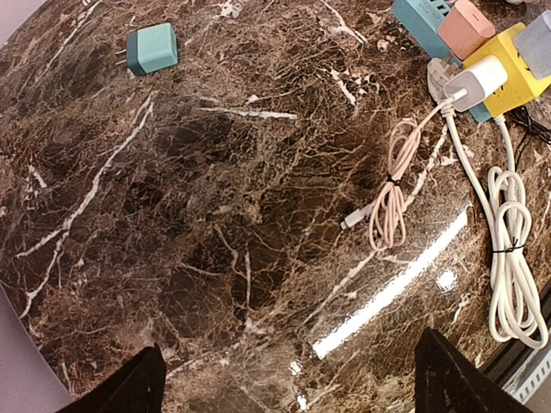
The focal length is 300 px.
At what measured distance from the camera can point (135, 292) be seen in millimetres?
238

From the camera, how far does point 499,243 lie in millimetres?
214

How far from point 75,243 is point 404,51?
0.377m

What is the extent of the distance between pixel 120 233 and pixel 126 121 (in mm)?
104

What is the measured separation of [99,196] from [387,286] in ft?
0.890

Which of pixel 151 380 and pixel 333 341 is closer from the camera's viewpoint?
pixel 151 380

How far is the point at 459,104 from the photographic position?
19.6 cm

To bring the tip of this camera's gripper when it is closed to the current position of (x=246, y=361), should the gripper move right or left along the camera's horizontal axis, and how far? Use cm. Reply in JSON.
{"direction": "left", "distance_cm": 2.1}

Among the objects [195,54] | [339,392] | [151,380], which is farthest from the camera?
[195,54]

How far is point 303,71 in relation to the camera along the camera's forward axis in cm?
24.8

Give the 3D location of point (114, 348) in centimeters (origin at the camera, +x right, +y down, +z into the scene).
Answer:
(-14.8, 13.5, 23.4)

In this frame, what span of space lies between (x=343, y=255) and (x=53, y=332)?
0.993 ft

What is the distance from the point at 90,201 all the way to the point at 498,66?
0.374 m

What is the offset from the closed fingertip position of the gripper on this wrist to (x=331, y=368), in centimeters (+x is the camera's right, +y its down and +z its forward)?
(5.3, 8.8, 13.8)

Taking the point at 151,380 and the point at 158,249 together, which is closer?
the point at 151,380

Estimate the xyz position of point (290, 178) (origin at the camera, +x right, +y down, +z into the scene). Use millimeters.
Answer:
(18, -24, 242)

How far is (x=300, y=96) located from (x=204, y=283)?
0.180 metres

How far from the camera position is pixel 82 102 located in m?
0.250

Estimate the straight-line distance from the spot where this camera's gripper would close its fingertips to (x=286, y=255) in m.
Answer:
0.147

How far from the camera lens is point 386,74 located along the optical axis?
24.8 centimetres

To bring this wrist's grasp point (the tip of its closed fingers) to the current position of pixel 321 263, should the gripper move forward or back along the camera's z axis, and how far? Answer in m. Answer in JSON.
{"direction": "forward", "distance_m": 0.145}

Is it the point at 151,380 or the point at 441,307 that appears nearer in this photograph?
the point at 151,380

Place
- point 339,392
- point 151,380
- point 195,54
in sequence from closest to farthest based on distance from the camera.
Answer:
point 151,380 → point 339,392 → point 195,54

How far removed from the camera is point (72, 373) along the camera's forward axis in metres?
0.232

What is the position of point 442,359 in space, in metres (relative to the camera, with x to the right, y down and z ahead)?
(0.053, 0.046, 0.071)

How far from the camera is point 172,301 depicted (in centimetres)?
23.7

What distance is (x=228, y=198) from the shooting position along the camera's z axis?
0.242 meters
